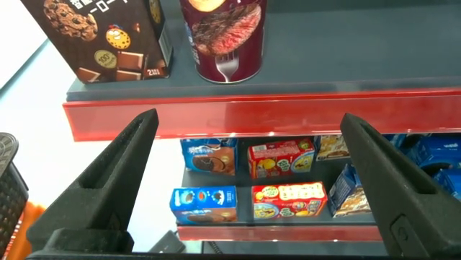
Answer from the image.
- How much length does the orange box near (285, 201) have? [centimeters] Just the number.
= 15
